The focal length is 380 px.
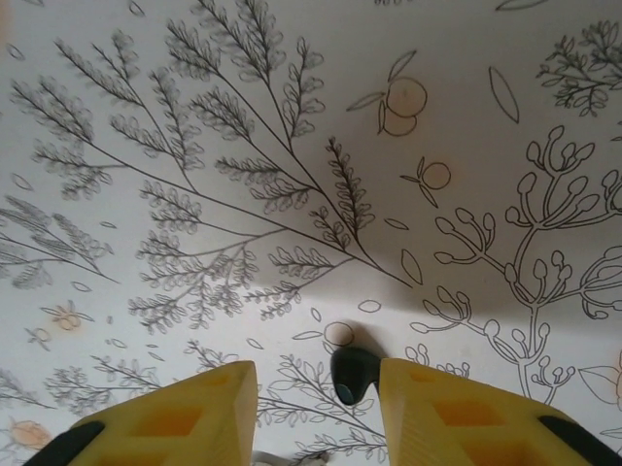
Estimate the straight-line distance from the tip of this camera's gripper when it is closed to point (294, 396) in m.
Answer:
0.040

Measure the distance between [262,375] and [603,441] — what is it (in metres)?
0.107

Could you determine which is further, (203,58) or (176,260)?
(176,260)

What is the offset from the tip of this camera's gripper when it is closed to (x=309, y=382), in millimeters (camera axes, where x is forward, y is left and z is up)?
(31, 3, -14)

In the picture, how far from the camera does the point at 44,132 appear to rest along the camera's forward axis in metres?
0.107

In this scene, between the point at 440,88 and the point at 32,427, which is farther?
the point at 32,427

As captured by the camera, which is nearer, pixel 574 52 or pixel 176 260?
pixel 574 52

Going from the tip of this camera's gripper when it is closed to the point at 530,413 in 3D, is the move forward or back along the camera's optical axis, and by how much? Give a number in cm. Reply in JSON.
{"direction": "back", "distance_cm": 3.0}

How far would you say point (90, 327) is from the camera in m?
0.131

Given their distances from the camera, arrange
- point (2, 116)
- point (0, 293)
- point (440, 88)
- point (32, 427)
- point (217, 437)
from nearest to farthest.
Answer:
point (217, 437) < point (440, 88) < point (2, 116) < point (0, 293) < point (32, 427)

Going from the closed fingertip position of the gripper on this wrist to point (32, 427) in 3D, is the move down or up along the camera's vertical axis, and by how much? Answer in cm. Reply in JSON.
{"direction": "down", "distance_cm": 4.6}

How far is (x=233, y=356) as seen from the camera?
0.412ft

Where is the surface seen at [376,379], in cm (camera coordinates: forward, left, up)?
(11.6, -1.9, -4.5)

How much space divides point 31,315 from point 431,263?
138 millimetres

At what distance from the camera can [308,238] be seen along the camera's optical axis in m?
0.106

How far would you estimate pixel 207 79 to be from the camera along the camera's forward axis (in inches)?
3.73

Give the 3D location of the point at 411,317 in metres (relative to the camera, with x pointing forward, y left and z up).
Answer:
(0.110, -0.028, -0.025)

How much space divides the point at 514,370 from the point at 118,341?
0.424ft

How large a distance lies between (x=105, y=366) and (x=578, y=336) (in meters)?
0.154

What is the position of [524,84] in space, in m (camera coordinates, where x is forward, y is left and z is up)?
(0.084, -0.047, 0.033)

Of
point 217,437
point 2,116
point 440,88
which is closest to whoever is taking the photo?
point 217,437

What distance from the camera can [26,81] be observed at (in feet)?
0.336

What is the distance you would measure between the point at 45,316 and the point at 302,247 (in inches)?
3.91

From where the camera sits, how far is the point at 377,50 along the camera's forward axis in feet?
0.284

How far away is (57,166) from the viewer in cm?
11.0

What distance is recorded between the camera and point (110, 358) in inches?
5.33

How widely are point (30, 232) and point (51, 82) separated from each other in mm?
49
